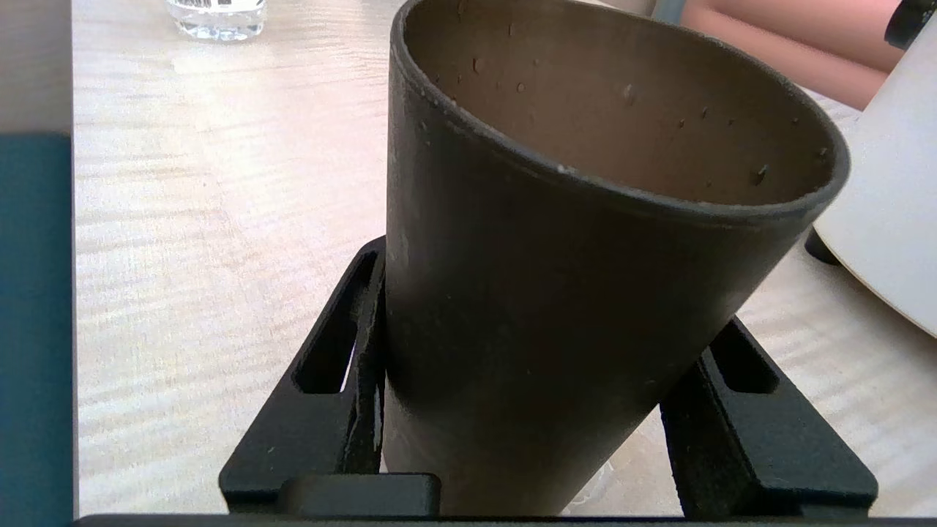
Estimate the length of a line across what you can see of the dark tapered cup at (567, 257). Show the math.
Real size ≈ 5.8 cm
Opposite edges: (387, 255), (777, 261)
Size in pixels = √((777 - 387)² + (261 - 255)²) = 390 px
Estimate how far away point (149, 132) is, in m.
0.262
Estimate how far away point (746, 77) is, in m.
0.090
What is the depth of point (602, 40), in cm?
10.4
